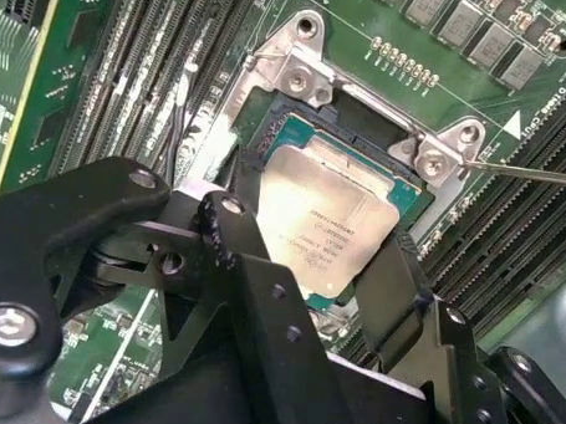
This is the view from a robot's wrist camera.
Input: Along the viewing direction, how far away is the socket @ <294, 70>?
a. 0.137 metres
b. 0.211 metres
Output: a
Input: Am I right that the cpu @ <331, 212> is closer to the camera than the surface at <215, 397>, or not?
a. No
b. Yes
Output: a
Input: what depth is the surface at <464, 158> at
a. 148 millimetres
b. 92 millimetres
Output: a
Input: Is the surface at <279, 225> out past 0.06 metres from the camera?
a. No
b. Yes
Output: b
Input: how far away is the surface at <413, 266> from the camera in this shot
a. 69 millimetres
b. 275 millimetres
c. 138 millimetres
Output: c
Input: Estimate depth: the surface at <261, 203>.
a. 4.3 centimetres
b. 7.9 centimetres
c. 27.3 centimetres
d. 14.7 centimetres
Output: d
